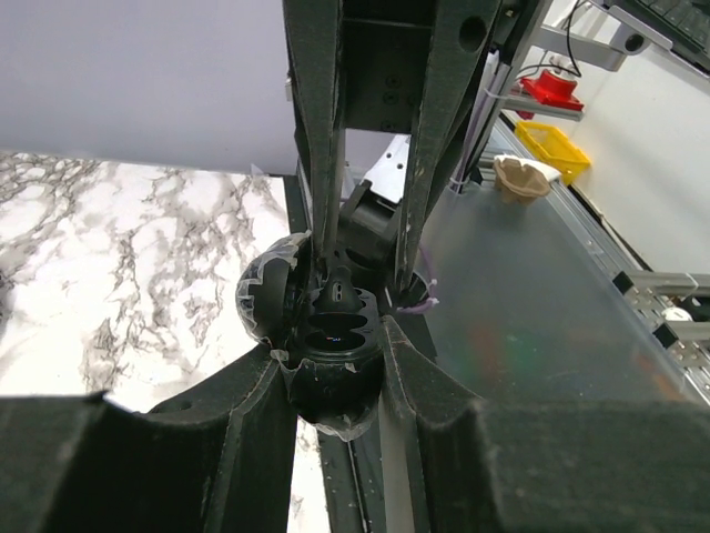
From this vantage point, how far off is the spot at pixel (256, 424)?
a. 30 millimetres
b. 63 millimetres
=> b. 63 millimetres
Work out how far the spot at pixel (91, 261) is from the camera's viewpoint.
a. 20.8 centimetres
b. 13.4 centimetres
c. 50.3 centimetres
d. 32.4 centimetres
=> c. 50.3 centimetres
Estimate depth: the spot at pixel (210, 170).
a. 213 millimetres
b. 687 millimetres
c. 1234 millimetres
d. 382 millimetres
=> b. 687 millimetres
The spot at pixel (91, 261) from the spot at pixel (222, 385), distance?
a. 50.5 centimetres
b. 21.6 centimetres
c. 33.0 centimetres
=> a. 50.5 centimetres
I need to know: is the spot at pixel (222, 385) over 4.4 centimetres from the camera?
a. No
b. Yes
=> b. Yes
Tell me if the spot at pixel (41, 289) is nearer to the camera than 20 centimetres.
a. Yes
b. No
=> b. No
